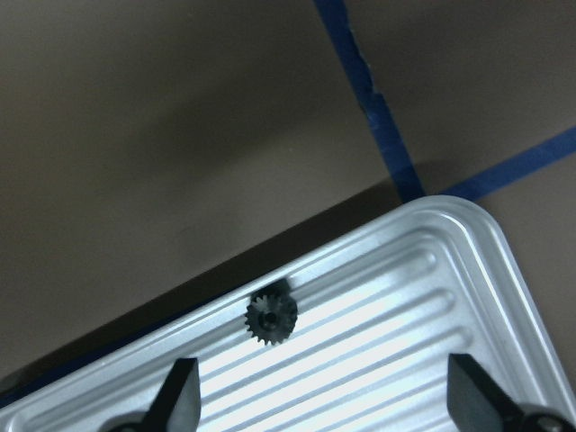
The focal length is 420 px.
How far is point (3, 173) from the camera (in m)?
0.180
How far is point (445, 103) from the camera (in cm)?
16.9
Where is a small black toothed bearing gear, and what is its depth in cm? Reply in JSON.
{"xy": [271, 315], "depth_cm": 18.0}
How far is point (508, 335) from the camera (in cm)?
18.9
